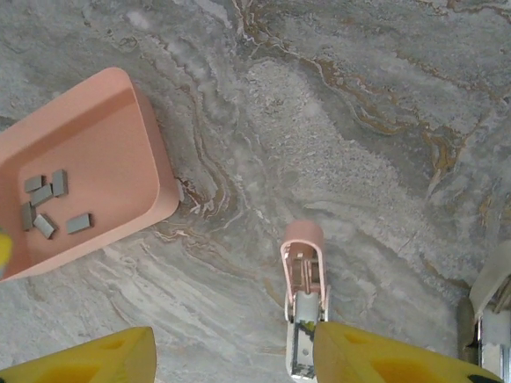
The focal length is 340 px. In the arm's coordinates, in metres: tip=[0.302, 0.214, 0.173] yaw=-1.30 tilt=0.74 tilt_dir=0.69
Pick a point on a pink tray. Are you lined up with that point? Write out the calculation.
Pink tray: at (98, 132)
Where the gripper would land if lowered straight down: (307, 310)
Offset right in the image ≈ -0.188 m
Offset up in the image ≈ 0.161 m
Image right, in the arm's axes = (cos(yaw), sin(yaw)) = (cos(-1.30), sin(-1.30)) = (0.267, -0.964)
Image up, in the arm's axes = (-sin(yaw), cos(yaw)) = (0.964, 0.267)
Move = offset right × image right + offset up × image up = -0.188 × (0.267, -0.964) + 0.161 × (0.964, 0.267) = (0.105, 0.224) m
Target = tip + move = (0.302, 0.214) + (0.105, 0.224) = (0.407, 0.438) m
Length of the move = √(0.105² + 0.224²) = 0.247 m
Lined up (within 0.02 m)? 0.247 ≥ 0.02, so no
